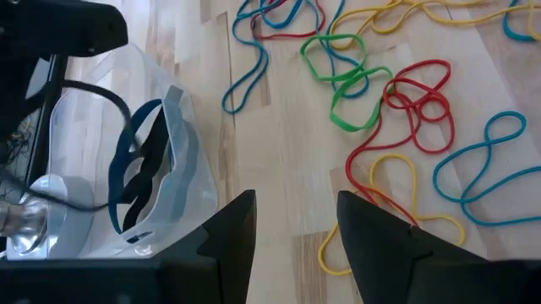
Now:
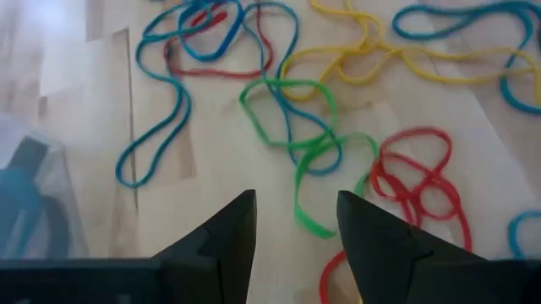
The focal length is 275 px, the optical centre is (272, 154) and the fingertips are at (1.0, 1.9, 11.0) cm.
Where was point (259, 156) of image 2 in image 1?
[311, 88]
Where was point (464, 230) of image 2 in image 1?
[451, 127]
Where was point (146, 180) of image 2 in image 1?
[240, 108]
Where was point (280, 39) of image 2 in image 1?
[331, 6]
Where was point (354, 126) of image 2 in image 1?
[379, 63]
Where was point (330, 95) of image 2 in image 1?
[363, 43]
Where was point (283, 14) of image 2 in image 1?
out of view
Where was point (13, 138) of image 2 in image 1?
[166, 84]
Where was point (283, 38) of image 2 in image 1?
[333, 5]
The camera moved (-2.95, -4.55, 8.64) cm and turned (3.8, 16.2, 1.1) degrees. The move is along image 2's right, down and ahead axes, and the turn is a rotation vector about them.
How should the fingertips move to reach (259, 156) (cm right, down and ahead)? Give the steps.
Match in image 1: (311, 88)
Lens distortion: small
Corrected for the turn = (311, 88) rotated by (-3.8, -16.2, -1.1) degrees = (232, 107)
Disparity in y = 107 - 156 = -49 px
Pixels from centre = 107 - 154 = -47 px
Depth = (focal length * move down - pixels from centre * move ahead) / disparity = (275 * (-4.55) - (-47) * 8.64) / (-49) = (-1251.25 - (-406.08)) / (-49) = -845.17 / (-49) = 17.2 cm
Right of the camera = (x - centre x) * depth / focal length = (259 - 272) * 17.2 / 275 = -0.8 cm
Down from the camera = (y - centre y) * depth / focal length = (156 - 154) * 17.2 / 275 = 0.1 cm
From the fingertips = (right, down, depth) - fingertips = (-0.8, 0.1, 17.2) - (1.0, 1.9, 11.0) = (-1.8, -1.8, 6.2) cm
If I closed now, would that point be between the fingertips? no
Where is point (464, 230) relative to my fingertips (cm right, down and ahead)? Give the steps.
Match in image 1: (451, 127)
Lens distortion: small
Corrected for the turn = (451, 127) rotated by (-3.8, -16.2, -1.1) degrees = (355, 145)
Disparity in x = 355 - 464 = -109 px
Pixels from centre = 355 - 272 = 83 px
Depth = (focal length * move right - pixels from centre * move ahead) / disparity = (275 * (-2.95) - 83 * 8.64) / (-109) = (-811.25 - 717.12) / (-109) = -1528.37 / (-109) = 14.0 cm
Right of the camera ≈ 9.9 cm
Down from the camera ≈ 4.0 cm
From the fingertips = (right, down, depth) - fingertips = (9.9, 4.0, 14.0) - (1.0, 1.9, 11.0) = (8.9, 2.1, 3.0) cm
If I closed now, would that point be between the fingertips? no
